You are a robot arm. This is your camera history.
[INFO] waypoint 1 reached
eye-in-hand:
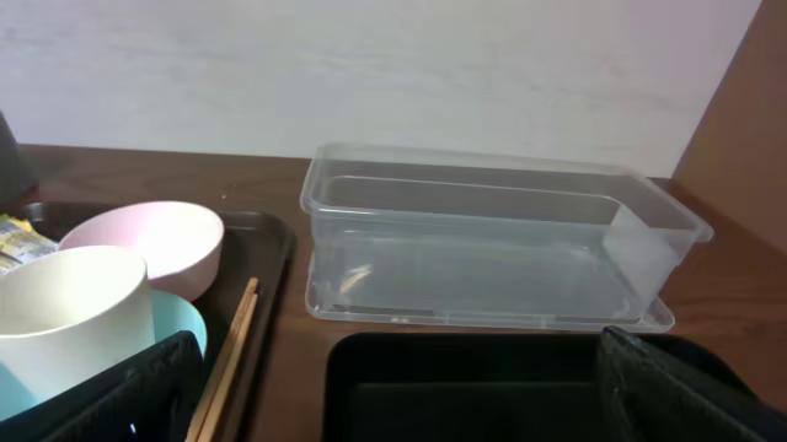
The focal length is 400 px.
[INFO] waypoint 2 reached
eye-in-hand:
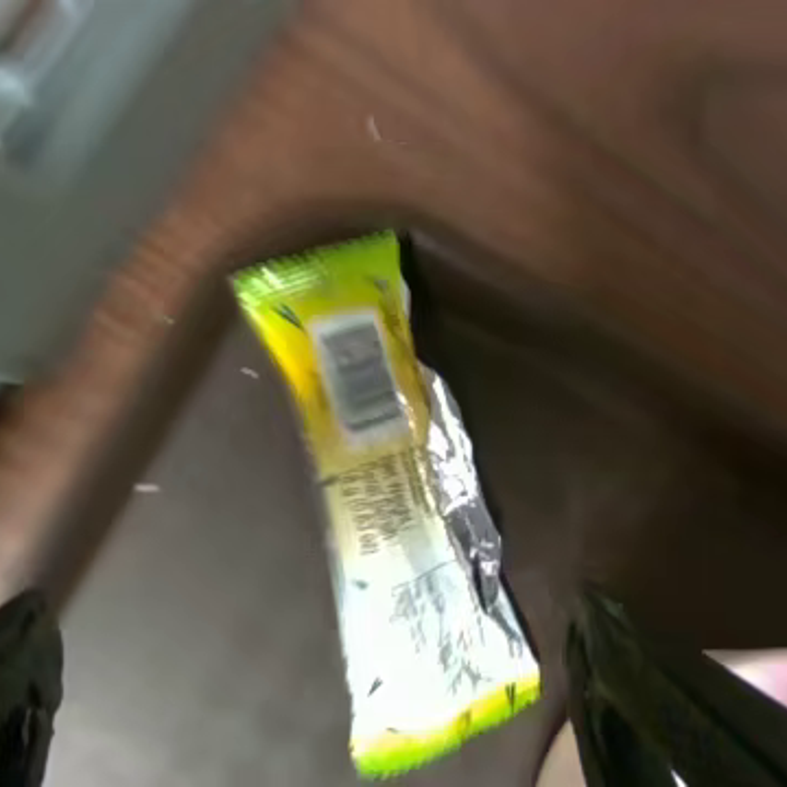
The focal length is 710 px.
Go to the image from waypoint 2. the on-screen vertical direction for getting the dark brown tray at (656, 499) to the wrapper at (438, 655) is down
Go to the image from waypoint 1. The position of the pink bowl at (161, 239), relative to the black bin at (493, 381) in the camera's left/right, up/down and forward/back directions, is 28.5 cm to the left, 9.7 cm up and 8.2 cm forward.
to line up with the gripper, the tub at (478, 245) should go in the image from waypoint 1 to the left.
